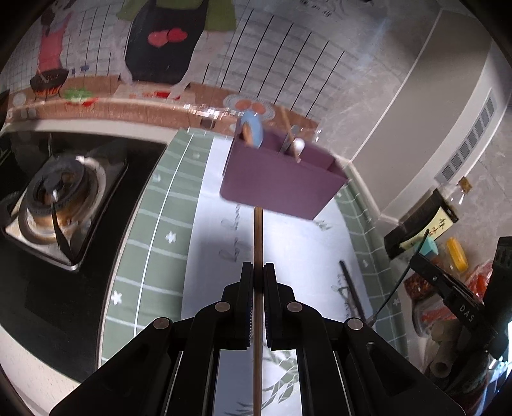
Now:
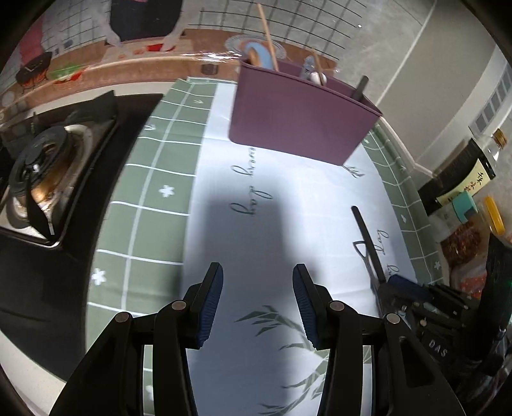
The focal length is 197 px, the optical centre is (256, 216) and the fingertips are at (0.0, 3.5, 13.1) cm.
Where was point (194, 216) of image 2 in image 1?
[192, 259]
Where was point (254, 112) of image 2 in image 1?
[241, 179]
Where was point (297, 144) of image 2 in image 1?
[275, 203]
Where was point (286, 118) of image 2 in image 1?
[267, 185]
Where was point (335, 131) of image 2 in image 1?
[307, 195]
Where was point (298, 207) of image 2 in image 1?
[272, 256]
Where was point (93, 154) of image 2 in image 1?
[108, 194]
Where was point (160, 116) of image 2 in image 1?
[164, 168]
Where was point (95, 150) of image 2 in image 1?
[110, 191]
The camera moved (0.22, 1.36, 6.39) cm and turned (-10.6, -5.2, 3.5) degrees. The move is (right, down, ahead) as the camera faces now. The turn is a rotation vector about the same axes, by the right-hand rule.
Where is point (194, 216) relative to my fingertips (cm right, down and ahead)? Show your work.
Match in image 1: (192, 259)
Lens distortion: too large to triangulate
Estimated depth ≈ 17.8 cm
Right of the camera ≈ -5.8 cm
Down from the camera ≈ 0.0 cm
From the fingertips = (right, down, depth) - fingertips = (-5.8, 0.0, 17.8) - (0.0, 3.5, 13.1) = (-5.8, -3.5, 4.7) cm
Between the fingers? no
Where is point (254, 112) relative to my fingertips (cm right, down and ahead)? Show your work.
Match in image 1: (241, 179)
Lens distortion: too large to triangulate
Estimated depth ≈ 20.0 cm
Right of the camera ≈ -0.3 cm
Down from the camera ≈ -11.7 cm
From the fingertips = (right, down, depth) - fingertips = (-0.3, -11.7, 20.0) - (0.0, 3.5, 13.1) = (-0.3, -15.2, 6.9) cm
Between the fingers? no
